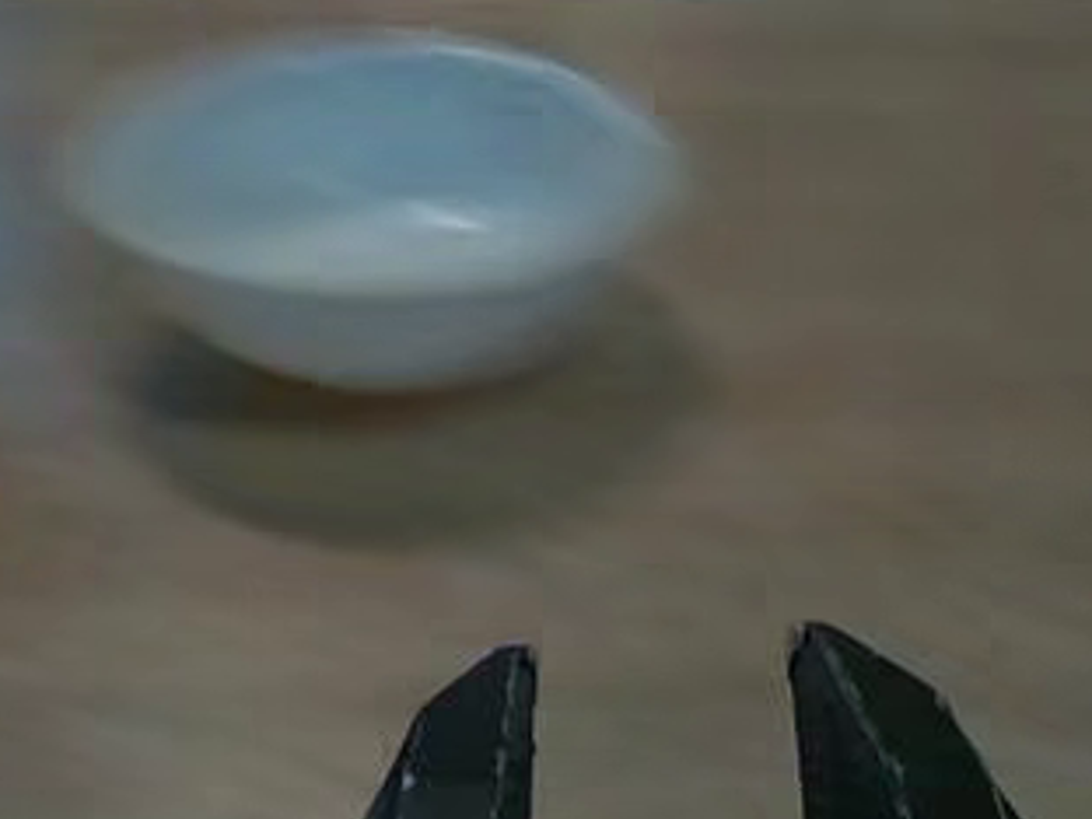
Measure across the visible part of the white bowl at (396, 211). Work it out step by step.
Real size ≈ 13.1 cm
Edges: (82, 211), (659, 211)
Apparent size = 659 − 82 = 577 px
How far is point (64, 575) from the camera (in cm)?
29.2
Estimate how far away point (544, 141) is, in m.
0.41
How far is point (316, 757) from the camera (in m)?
0.25
